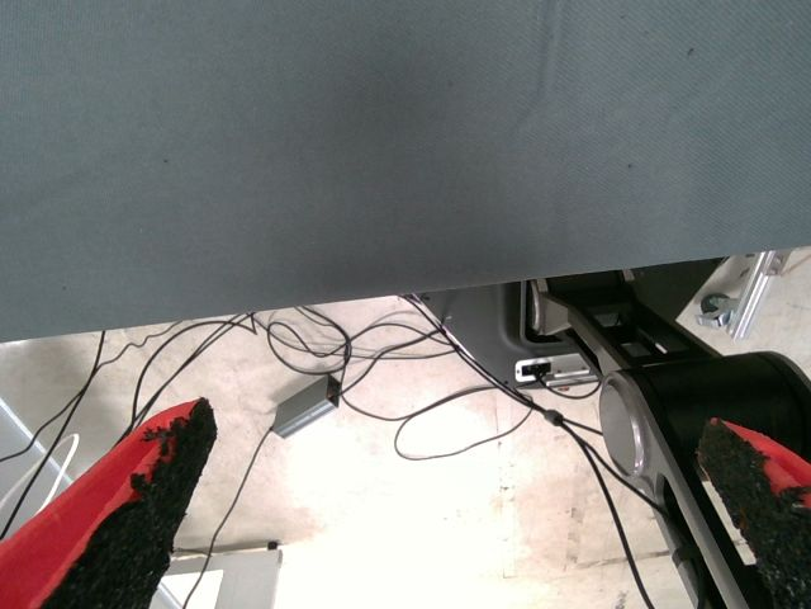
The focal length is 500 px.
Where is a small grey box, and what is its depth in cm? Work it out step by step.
Pixel: (317, 400)
Opposite edges: (274, 428), (339, 385)
Apparent size = sqrt((339 - 274)^2 + (428 - 385)^2) = 78 px
True size: about 22.1 cm
Depth = focal length * true size / apparent size = 500 * 22.1 / 78 = 141.7 cm
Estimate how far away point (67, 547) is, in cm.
6.2
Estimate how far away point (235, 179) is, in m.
0.166
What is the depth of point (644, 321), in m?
0.723
